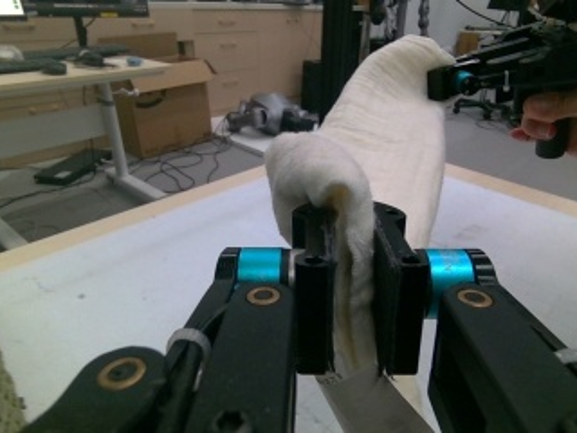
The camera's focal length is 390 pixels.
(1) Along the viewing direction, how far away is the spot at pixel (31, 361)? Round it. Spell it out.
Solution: Twelve inches.
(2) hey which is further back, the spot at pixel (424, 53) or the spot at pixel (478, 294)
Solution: The spot at pixel (424, 53).
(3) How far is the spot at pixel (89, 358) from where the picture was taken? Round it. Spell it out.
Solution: Twelve inches.
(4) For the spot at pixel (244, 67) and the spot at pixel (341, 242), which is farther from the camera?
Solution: The spot at pixel (244, 67).
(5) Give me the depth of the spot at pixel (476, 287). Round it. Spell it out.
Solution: Three inches.
